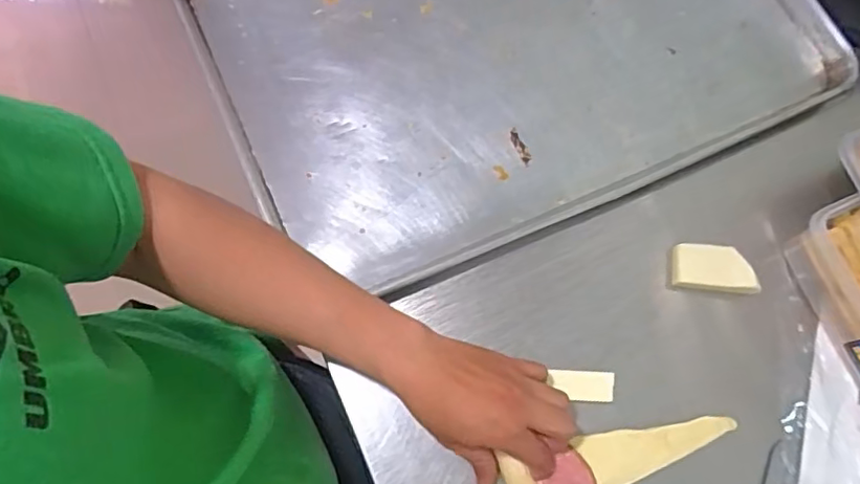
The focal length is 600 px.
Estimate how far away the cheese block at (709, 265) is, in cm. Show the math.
Edges: (669, 270), (758, 278)
Actual span ≈ 8.2 cm
Span in pixels = sqrt((758 - 669)^2 + (278 - 270)^2) = 89 px
Depth = focal length * actual span / span in pixels = 600 * 8.2 / 89 = 55.3 cm
